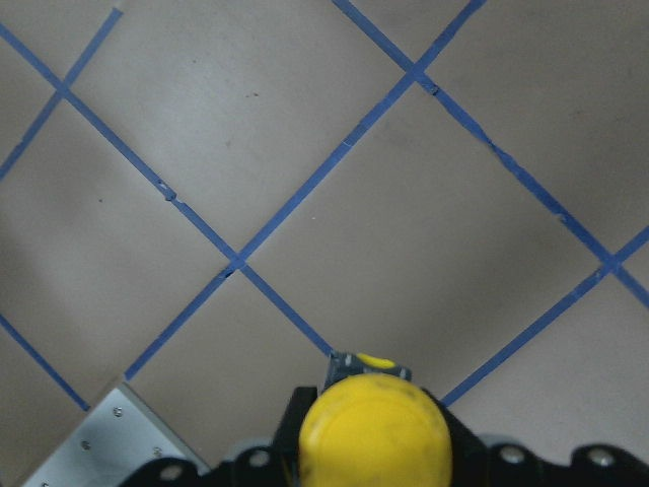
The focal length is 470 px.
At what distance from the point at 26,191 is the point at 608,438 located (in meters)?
0.633

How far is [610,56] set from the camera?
1.250ft

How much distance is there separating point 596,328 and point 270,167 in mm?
332

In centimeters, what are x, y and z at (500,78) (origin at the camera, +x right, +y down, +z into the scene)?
(14.8, -14.1, 40.0)

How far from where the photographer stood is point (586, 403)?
434 mm

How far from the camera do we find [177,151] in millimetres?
465

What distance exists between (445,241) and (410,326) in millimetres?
88

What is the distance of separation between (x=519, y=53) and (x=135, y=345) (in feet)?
1.550

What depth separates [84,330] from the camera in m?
0.518

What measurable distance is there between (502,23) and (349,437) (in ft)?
1.259

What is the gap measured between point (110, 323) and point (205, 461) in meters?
0.185

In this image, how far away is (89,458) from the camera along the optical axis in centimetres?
53.0

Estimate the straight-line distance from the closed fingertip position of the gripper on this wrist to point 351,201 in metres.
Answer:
0.299

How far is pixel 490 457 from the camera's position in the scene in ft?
0.364

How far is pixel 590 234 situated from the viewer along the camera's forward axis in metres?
0.408

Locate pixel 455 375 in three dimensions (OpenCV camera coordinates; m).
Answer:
(0.125, 0.126, 0.453)

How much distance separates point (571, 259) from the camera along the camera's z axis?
1.361 ft

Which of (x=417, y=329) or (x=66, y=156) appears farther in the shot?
(x=66, y=156)

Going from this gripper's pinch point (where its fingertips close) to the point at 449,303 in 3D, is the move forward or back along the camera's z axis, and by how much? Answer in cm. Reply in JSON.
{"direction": "forward", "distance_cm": 28.2}

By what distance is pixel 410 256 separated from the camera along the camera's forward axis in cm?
44.1

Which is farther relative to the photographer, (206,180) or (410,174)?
(206,180)

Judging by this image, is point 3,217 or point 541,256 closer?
point 541,256

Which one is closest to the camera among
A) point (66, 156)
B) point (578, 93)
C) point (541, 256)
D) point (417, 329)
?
point (578, 93)

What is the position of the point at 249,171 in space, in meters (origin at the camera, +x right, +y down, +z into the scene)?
(-0.073, -0.071, 0.455)

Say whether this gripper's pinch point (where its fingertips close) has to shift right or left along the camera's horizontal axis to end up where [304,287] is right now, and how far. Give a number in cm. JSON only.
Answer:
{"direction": "left", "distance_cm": 3.3}

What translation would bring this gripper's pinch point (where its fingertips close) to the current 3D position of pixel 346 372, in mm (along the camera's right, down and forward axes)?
(-5, -12, 10)

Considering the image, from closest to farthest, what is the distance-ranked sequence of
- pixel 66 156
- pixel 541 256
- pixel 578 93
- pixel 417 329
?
pixel 578 93 < pixel 541 256 < pixel 417 329 < pixel 66 156
